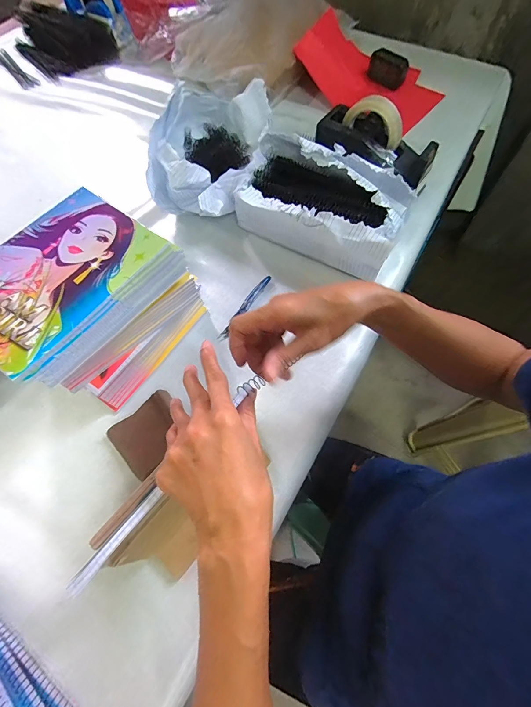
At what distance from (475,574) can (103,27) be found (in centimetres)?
131.0

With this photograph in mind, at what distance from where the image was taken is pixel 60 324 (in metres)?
0.309

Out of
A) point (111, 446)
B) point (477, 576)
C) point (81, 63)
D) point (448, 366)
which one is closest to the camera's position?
point (477, 576)

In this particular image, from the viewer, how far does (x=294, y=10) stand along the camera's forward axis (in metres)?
0.709

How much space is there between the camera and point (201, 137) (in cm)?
68.0

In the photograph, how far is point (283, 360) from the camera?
0.916 ft

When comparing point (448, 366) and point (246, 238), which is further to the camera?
point (246, 238)

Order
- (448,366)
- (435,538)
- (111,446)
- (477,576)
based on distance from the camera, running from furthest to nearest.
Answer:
(111,446) → (448,366) → (435,538) → (477,576)

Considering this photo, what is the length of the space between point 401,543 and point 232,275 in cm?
43.5

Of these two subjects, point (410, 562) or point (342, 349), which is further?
point (342, 349)

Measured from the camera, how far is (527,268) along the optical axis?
4.259 ft

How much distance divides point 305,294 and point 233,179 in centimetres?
38.2

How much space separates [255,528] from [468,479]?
0.192 metres

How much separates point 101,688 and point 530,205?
5.026ft

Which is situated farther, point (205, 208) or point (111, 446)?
point (205, 208)

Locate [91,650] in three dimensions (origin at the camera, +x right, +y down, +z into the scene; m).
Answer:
(-0.176, 0.300, 0.327)

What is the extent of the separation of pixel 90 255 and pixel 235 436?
0.851ft

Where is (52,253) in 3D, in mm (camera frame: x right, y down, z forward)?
(-227, -107, 347)

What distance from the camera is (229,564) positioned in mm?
207

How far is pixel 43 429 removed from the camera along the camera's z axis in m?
0.435

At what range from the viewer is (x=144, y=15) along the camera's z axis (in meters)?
0.886

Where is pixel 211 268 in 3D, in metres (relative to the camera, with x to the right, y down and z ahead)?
(-0.093, -0.145, 0.554)

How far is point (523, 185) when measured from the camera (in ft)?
3.419
